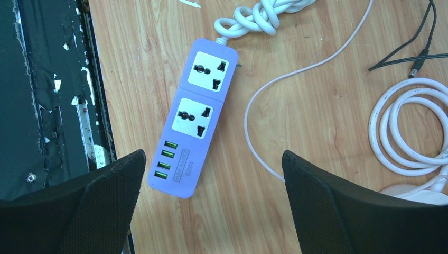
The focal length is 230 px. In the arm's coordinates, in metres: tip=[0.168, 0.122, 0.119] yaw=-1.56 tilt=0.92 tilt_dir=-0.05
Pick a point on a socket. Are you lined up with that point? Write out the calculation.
Socket: at (179, 158)
Spot straight below the gripper: (209, 149)
Gap right in the picture: about -0.029 m
Gap up in the picture: about -0.009 m
Picture right, in the arm's axes = (cos(yaw), sin(yaw)) = (cos(-1.56), sin(-1.56)) = (0.011, -1.000)
Picture up, in the arm's axes = (-sin(yaw), cos(yaw)) = (1.000, 0.011)
Move = gap right * picture right + gap up * picture up = -0.029 * (0.011, -1.000) + (-0.009) * (1.000, 0.011) = (-0.009, 0.029) m
Goal = tip + move = (0.168, 0.122) + (-0.009, 0.029) = (0.159, 0.151) m
Length of the move = sqrt((-0.009)^2 + 0.029^2) = 0.030 m
Lined up (within 0.02 m)? 0.030 >= 0.02, so no
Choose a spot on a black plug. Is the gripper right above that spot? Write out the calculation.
Black plug: at (417, 64)
Spot straight below the gripper: (209, 149)
Gap right in the picture: about 0.244 m
Gap up in the picture: about 0.096 m
Picture right, in the arm's axes = (cos(yaw), sin(yaw)) = (cos(-1.56), sin(-1.56)) = (0.011, -1.000)
Picture up, in the arm's axes = (-sin(yaw), cos(yaw)) = (1.000, 0.011)
Move = gap right * picture right + gap up * picture up = 0.244 * (0.011, -1.000) + 0.096 * (1.000, 0.011) = (0.099, -0.243) m
Goal = tip + move = (0.168, 0.122) + (0.099, -0.243) = (0.267, -0.121) m
Length of the move = sqrt(0.099^2 + (-0.243)^2) = 0.262 m
Lined up (within 0.02 m)? 0.262 >= 0.02, so no
